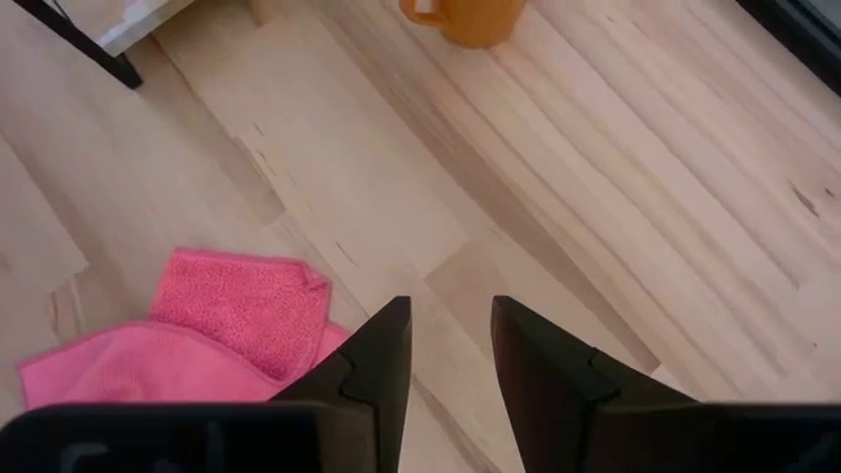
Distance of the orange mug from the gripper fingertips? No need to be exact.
27 cm
